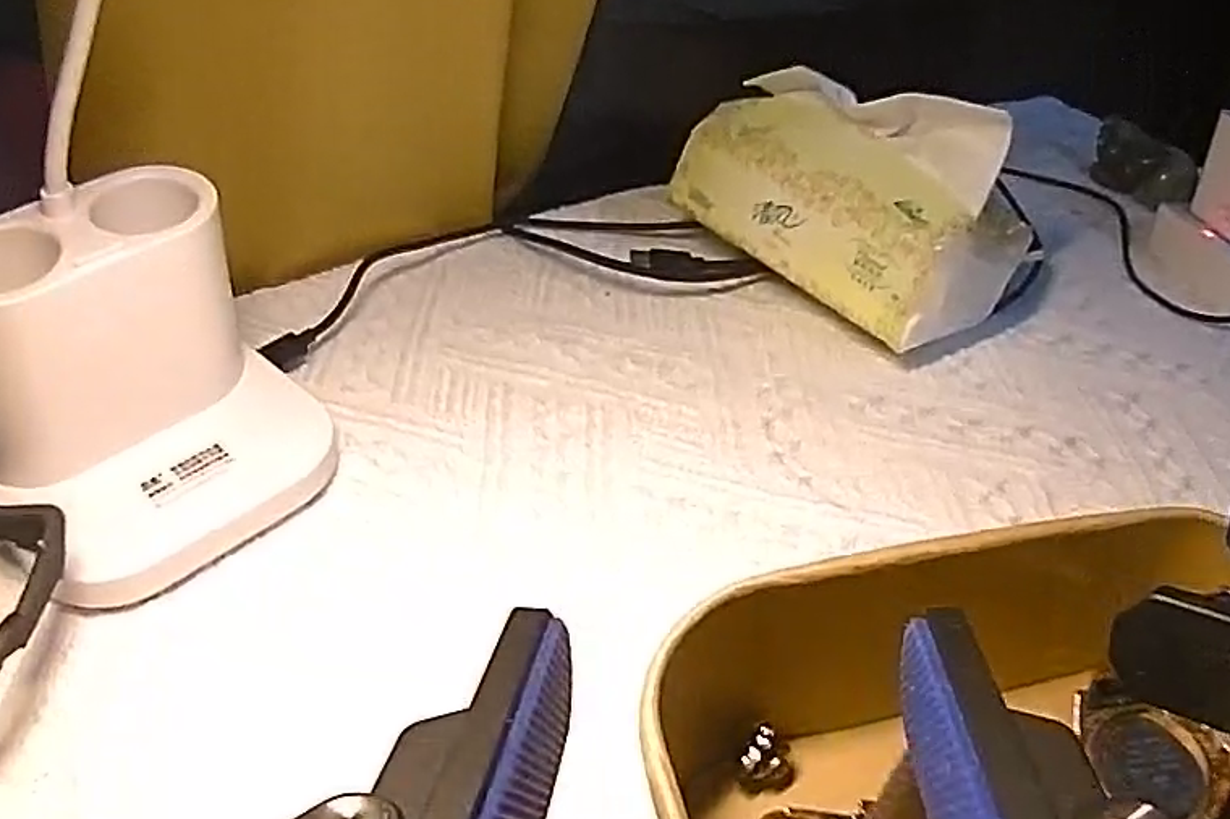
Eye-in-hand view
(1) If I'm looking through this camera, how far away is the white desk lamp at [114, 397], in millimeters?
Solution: 233mm
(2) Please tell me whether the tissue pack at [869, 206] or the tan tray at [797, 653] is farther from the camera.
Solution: the tissue pack
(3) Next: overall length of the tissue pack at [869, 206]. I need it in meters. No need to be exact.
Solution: 0.12m
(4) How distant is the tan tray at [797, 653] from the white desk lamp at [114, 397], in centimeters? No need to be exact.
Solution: 19cm
